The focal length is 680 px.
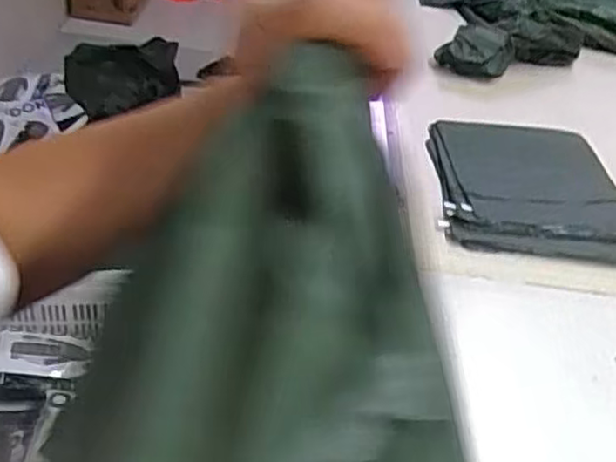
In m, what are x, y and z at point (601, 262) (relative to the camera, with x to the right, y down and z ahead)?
(0.411, 0.045, 0.984)

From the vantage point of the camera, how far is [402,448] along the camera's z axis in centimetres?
19.1

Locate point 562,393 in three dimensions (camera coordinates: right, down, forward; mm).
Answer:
(286, 183, 788)

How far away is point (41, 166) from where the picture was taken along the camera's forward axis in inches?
14.22

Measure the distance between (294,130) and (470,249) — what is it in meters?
0.80

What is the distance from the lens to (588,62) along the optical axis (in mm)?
1503

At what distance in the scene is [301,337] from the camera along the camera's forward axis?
0.16m

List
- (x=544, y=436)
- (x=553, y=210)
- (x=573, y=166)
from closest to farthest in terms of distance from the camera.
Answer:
(x=544, y=436) < (x=553, y=210) < (x=573, y=166)

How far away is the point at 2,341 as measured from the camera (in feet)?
4.03

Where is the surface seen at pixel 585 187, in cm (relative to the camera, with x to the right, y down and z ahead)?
(42.7, -6.6, 107.7)

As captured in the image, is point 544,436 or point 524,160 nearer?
point 544,436

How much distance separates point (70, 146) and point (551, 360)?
25.71 inches

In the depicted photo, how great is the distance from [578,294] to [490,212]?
0.17 meters

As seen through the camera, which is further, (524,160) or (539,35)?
(539,35)

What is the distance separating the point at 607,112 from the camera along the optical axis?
1.43 meters

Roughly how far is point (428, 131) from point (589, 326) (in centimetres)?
44.6

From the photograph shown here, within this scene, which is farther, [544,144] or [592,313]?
[544,144]

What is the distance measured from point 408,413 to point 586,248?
2.887 ft

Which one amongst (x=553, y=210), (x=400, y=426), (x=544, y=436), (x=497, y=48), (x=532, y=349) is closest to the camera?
(x=400, y=426)

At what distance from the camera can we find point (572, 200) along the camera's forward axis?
1.05 m

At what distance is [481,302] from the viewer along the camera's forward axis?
0.88 m

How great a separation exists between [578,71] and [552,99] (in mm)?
121

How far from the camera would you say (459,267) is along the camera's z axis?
930 mm
